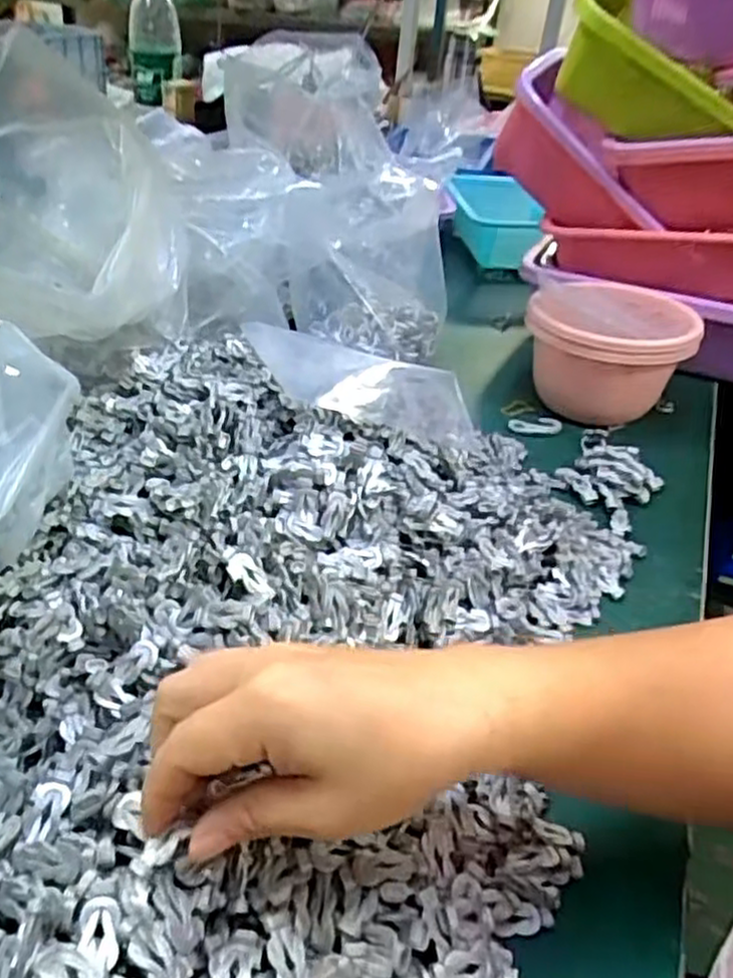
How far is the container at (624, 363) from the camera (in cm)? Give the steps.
Edge pixels: (525, 324), (703, 324)
True size ≈ 15.9 cm
Size in pixels = 703 - 525 = 178 px
Focal length ≈ 740 px
Depth = focal length × true size / size in pixels = 740 × 15.9 / 178 = 66.1 cm
